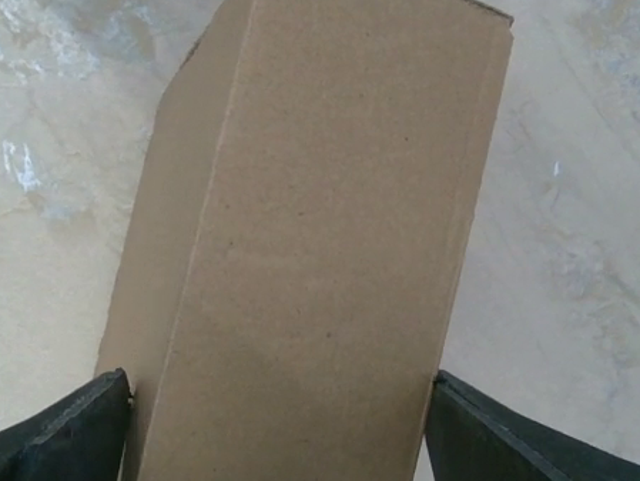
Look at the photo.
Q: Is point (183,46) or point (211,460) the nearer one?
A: point (211,460)
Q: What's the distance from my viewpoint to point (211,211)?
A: 11.4 cm
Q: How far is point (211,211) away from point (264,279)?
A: 1.6 cm
